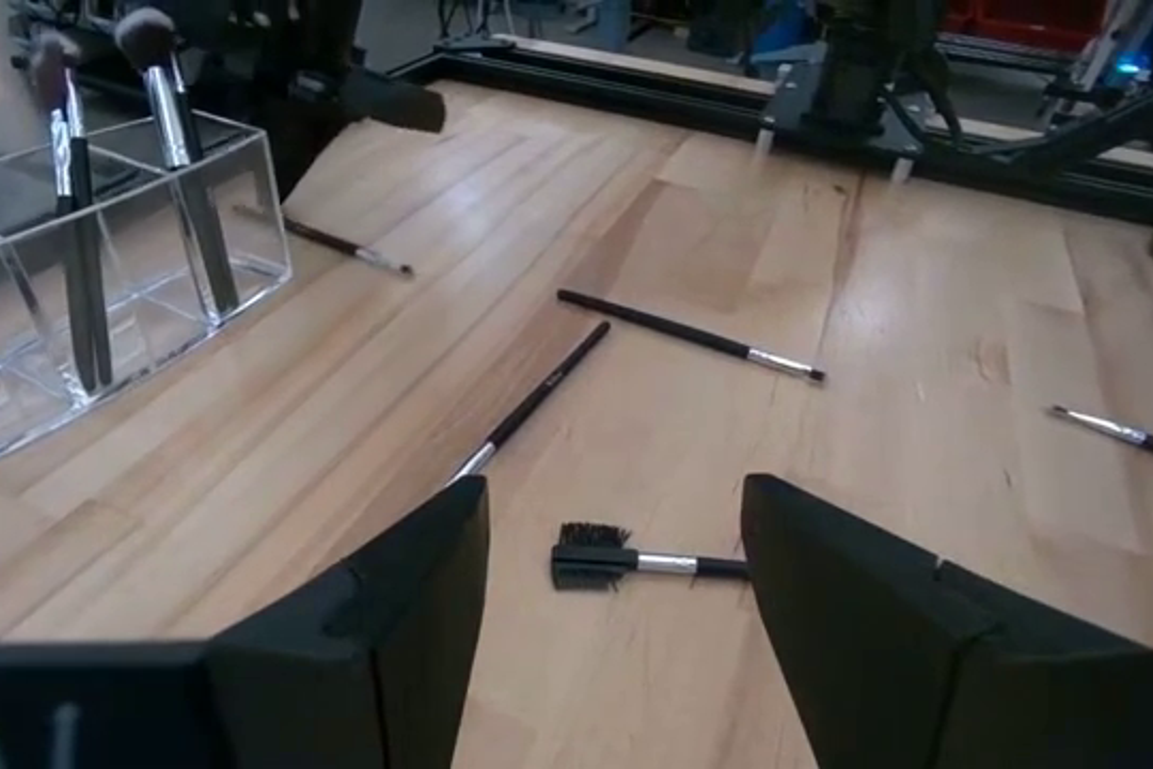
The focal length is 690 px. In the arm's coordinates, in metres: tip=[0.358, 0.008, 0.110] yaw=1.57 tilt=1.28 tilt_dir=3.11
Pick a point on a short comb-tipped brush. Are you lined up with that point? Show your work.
Short comb-tipped brush: pixel (643, 560)
Spot straight below the gripper: below the picture
Offset right in the picture ≈ 0.030 m
Offset up in the picture ≈ 0.082 m
Picture right, in the arm's axes = (cos(yaw), sin(yaw)) = (cos(1.57), sin(1.57)) = (0.001, 1.000)
Picture up, in the arm's axes = (-sin(yaw), cos(yaw)) = (-1.000, 0.001)
Move = offset right × picture right + offset up × picture up = 0.030 × (0.001, 1.000) + 0.082 × (-1.000, 0.001) = (-0.082, 0.030) m
New position = tip + move = (0.358, 0.008) + (-0.082, 0.030) = (0.276, 0.038) m
Distance to move = √((-0.082)² + 0.030²) = 0.087 m
Lined up (within 0.02 m)? 0.087 ≥ 0.02, so no
